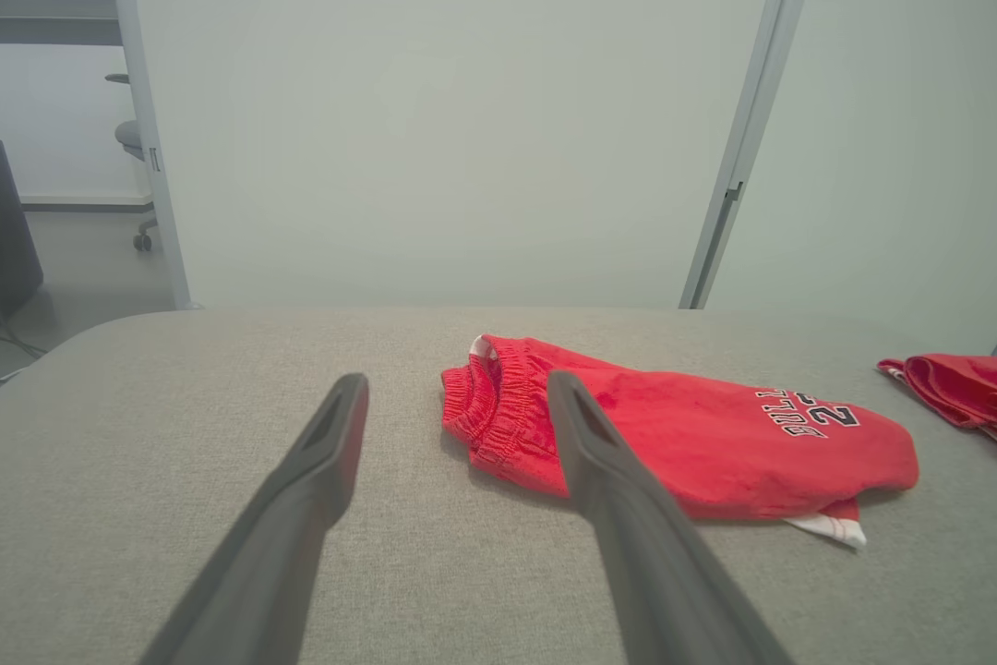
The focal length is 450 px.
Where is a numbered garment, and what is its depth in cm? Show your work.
Pixel: (762, 453)
Edges: (445, 397), (906, 489)
Span in the image = √((906 − 445)² + (489 − 397)²) = 470 px
Real span ≈ 31.5 cm
Distance = focal length × real span / span in the image = 450 × 31.5 / 470 = 30.2 cm
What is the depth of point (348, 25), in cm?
64.1
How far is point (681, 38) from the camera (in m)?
0.71
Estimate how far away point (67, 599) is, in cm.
20.4
